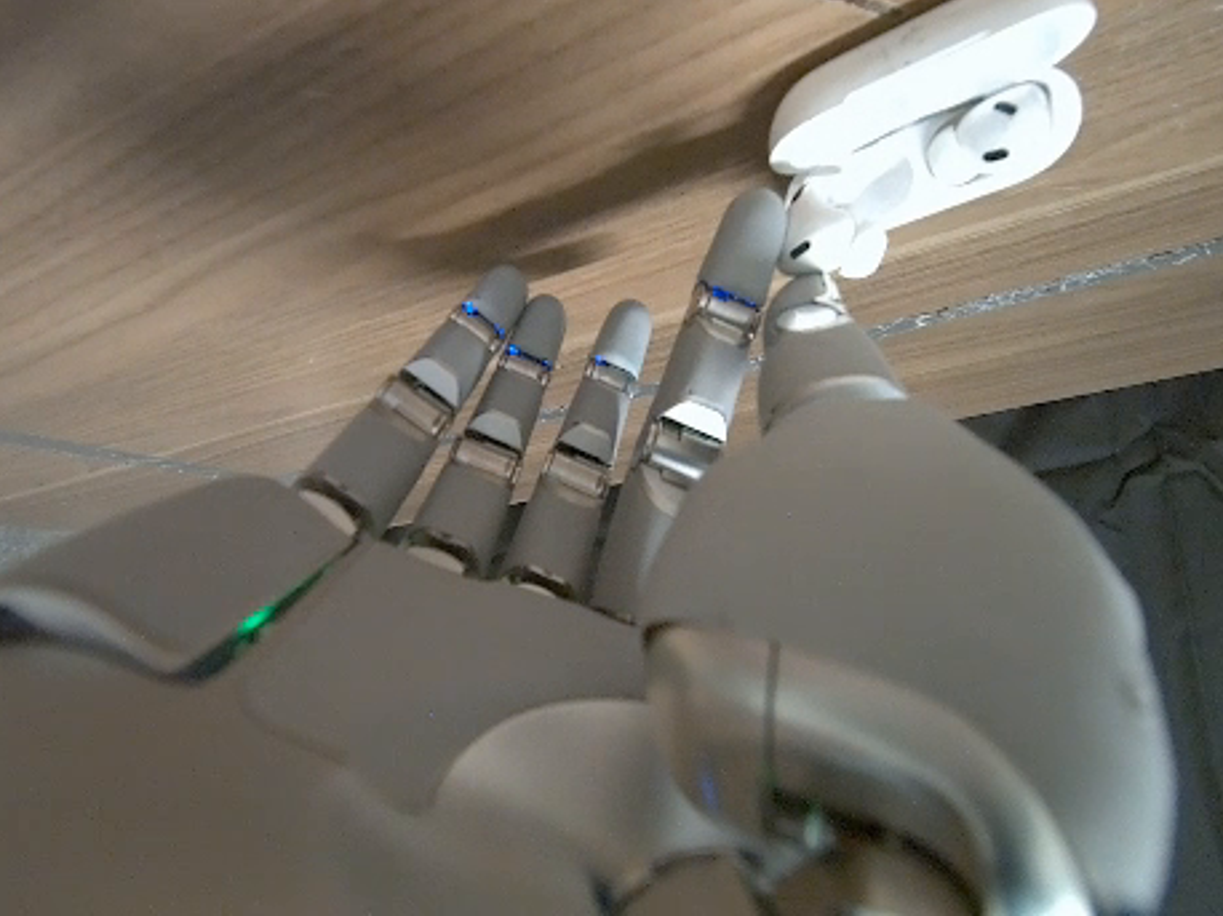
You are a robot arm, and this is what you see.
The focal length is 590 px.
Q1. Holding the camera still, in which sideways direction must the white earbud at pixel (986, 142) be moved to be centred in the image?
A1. left

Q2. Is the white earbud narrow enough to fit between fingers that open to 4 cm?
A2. Yep.

